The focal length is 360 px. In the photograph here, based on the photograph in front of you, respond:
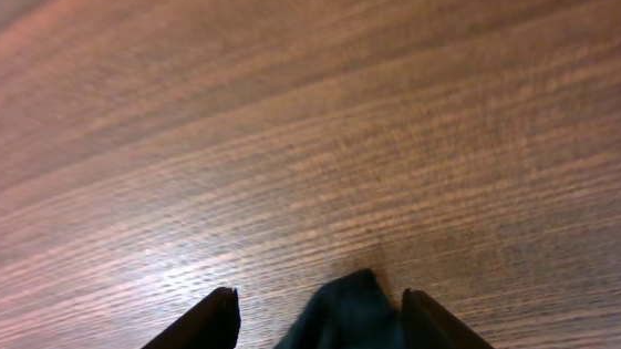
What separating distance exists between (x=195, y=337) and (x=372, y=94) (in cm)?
10.2

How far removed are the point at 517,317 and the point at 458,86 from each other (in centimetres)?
7.9

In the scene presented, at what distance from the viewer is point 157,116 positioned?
168 mm

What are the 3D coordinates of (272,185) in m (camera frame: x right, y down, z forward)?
(-0.015, 0.004, 0.144)

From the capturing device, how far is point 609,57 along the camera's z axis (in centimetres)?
11.2

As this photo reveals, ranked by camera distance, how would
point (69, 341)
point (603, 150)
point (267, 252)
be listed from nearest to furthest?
1. point (603, 150)
2. point (267, 252)
3. point (69, 341)

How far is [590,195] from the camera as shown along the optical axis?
0.356 feet

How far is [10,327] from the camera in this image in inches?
7.14

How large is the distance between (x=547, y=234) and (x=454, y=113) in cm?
4.9

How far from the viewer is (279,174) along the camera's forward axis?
0.144 m

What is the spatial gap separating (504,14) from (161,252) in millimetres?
164

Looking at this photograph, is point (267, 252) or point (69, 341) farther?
point (69, 341)

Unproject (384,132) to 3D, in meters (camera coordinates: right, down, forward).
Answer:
(0.027, -0.016, 0.132)

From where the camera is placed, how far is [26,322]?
178mm

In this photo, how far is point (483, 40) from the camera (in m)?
0.125

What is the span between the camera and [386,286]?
12.5 centimetres

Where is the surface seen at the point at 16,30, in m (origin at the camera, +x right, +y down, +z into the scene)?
(-0.169, -0.083, 0.209)

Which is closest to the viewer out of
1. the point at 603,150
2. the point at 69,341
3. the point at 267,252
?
the point at 603,150

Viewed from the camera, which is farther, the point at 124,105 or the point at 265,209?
the point at 124,105

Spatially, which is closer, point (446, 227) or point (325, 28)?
point (446, 227)

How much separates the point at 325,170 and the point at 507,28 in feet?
0.267

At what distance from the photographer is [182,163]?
6.30 inches

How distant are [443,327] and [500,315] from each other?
58 millimetres
